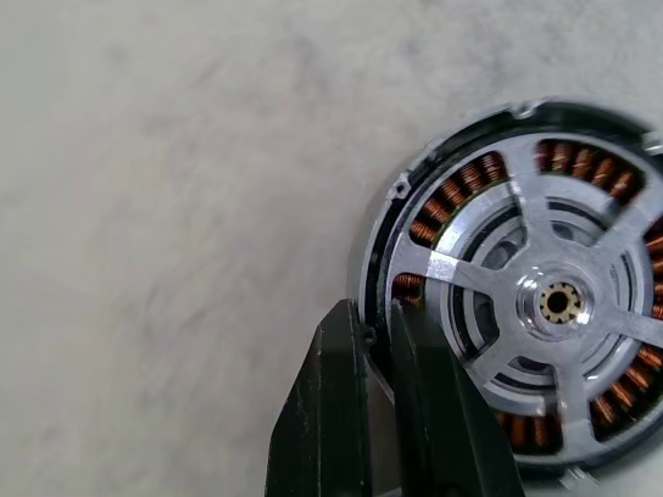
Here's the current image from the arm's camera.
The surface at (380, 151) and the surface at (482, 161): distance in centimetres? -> They're about 3.7 centimeters apart.
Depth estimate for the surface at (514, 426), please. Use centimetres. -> Roughly 10.4 centimeters.
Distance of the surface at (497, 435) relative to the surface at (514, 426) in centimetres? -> The distance is about 4.1 centimeters.
